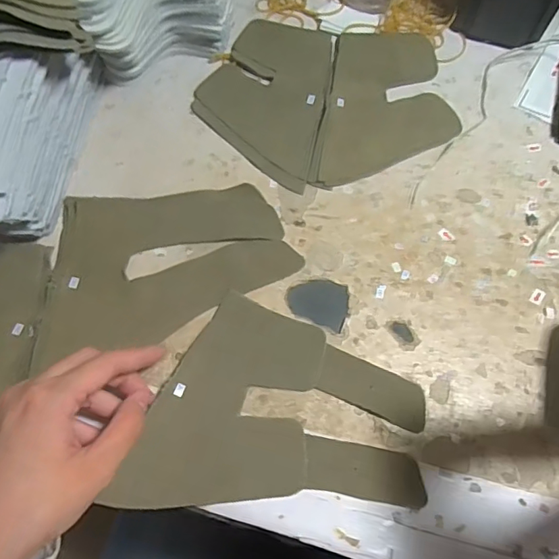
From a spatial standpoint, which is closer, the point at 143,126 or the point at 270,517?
the point at 270,517

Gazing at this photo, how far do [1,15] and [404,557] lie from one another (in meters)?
0.371

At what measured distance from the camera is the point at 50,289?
13.68 inches

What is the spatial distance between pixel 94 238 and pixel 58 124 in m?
0.082

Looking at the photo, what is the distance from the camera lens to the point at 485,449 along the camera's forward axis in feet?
1.012

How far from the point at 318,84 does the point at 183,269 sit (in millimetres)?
190

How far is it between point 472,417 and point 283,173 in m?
0.216

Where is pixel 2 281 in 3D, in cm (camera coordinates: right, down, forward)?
(-19.0, 0.2, 34.8)

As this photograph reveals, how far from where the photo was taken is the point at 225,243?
366mm

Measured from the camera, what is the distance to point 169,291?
35.1 centimetres

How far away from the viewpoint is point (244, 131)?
0.403m

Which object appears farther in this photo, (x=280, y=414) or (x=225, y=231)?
(x=225, y=231)

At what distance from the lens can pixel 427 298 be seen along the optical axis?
1.145ft

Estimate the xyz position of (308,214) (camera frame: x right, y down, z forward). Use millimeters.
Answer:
(22, -48, 373)

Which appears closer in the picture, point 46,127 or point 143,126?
point 46,127

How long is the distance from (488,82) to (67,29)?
326mm

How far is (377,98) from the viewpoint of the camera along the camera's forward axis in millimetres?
412

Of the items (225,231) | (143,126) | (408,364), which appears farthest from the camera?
(143,126)

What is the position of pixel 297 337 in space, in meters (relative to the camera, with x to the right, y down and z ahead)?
(0.012, 0.039, 0.336)

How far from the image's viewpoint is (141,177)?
387 mm

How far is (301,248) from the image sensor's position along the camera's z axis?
0.362 metres

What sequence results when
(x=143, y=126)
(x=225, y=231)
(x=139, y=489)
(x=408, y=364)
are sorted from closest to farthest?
(x=139, y=489), (x=408, y=364), (x=225, y=231), (x=143, y=126)

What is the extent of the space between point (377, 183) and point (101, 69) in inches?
9.56
